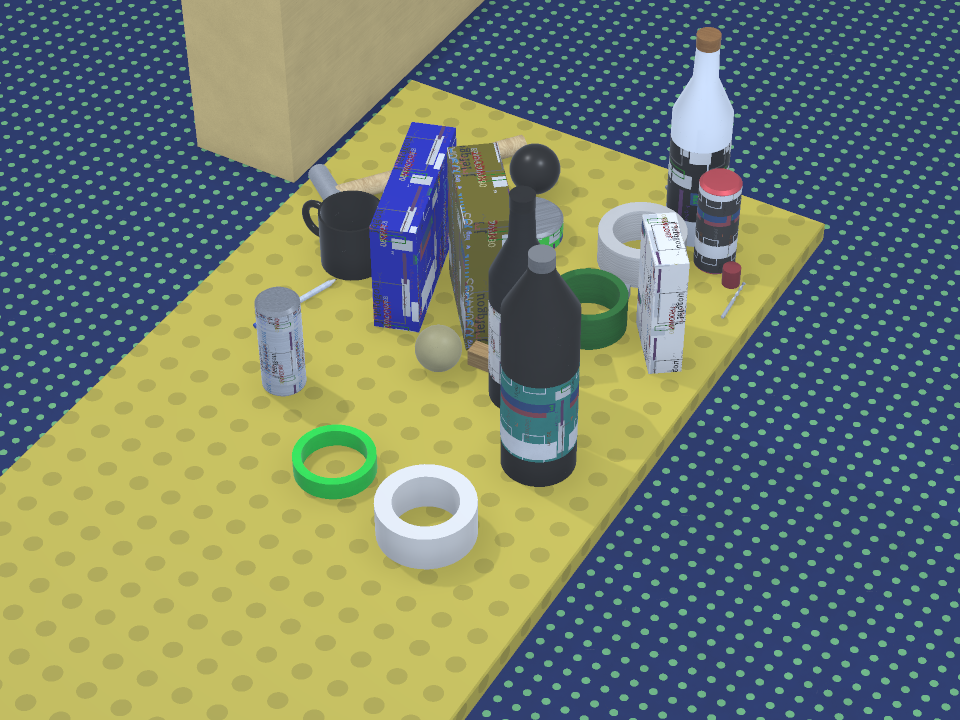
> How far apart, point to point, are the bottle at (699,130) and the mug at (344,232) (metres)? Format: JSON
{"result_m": 0.45}
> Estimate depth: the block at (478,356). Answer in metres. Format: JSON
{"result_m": 2.70}
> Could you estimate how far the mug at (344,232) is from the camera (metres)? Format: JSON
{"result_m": 2.79}
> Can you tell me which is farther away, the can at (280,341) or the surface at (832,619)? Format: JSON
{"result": "surface at (832,619)"}
